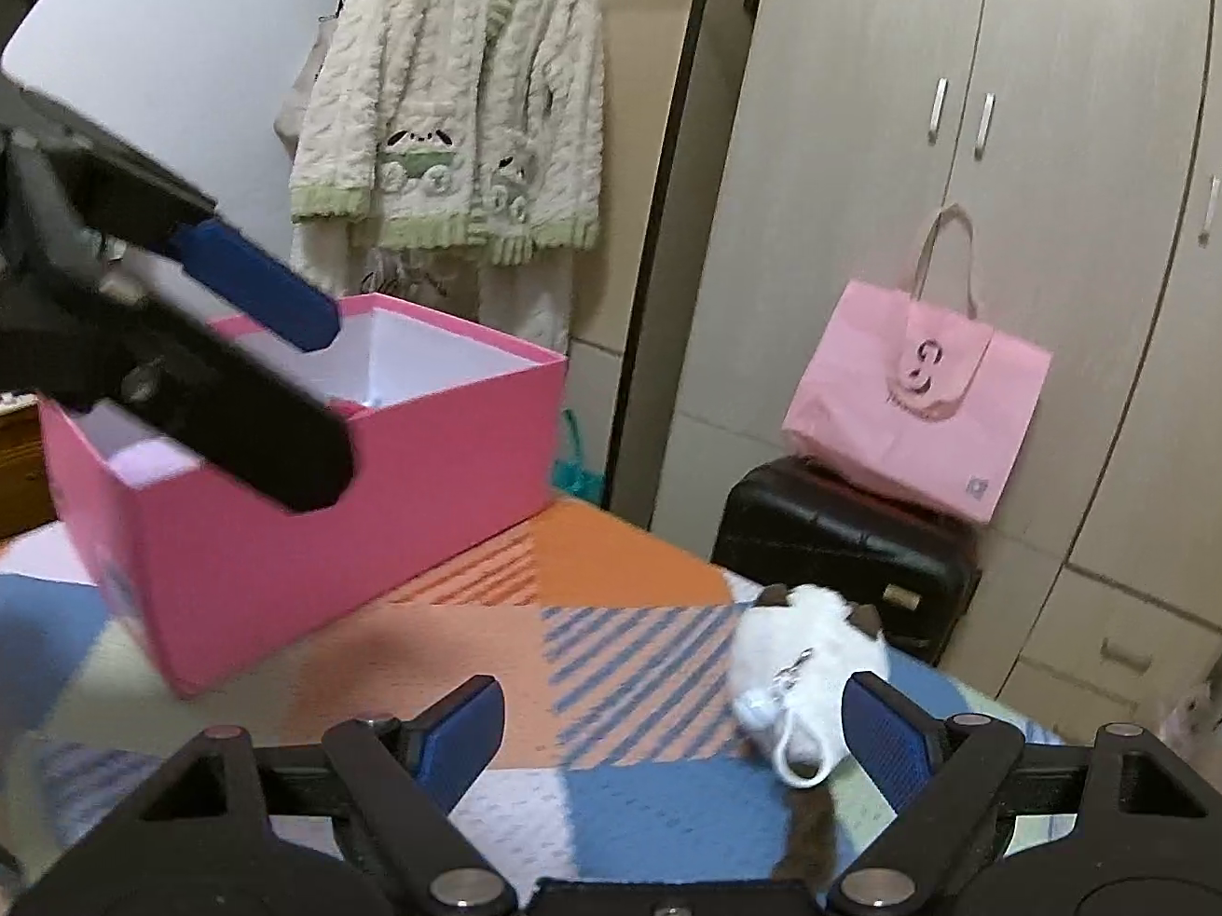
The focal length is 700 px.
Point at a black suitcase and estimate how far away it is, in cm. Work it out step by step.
Location: (793, 526)
Edges: (730, 492), (968, 602)
Size in pixels = √((968 - 730)² + (602 - 492)²) = 262 px
True size ≈ 35.5 cm
Distance from the camera = focal length · true size / size in pixels = 700 · 35.5 / 262 = 94.8 cm
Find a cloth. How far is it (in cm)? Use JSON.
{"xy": [457, 101], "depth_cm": 87.7}
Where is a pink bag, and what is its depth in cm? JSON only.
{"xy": [917, 399], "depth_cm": 87.3}
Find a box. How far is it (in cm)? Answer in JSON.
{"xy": [213, 576], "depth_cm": 24.4}
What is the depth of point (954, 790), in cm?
7.5
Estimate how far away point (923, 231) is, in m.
0.892
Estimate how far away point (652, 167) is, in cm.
114.6
